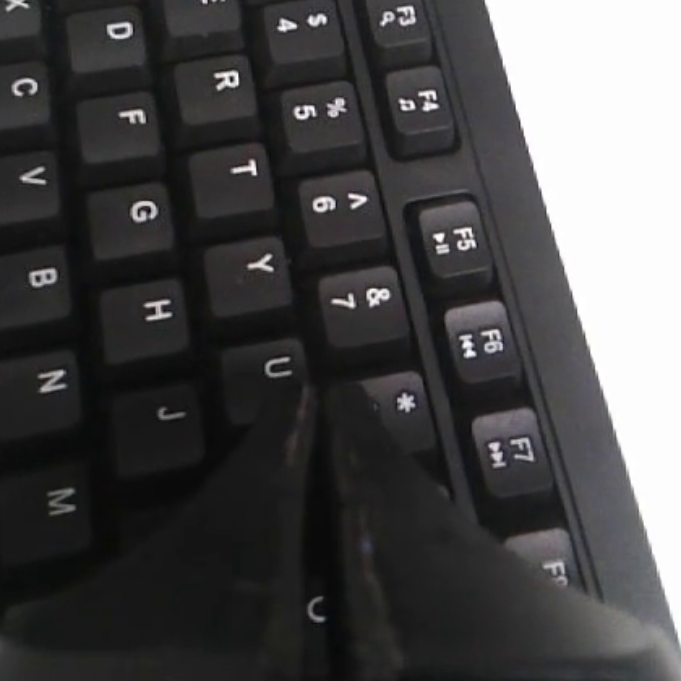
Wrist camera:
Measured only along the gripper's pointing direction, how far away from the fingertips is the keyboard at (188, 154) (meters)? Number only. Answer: 0.046
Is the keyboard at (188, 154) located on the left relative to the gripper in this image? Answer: yes
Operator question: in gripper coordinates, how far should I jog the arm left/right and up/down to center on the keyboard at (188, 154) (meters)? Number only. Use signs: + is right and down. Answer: -0.023, -0.040
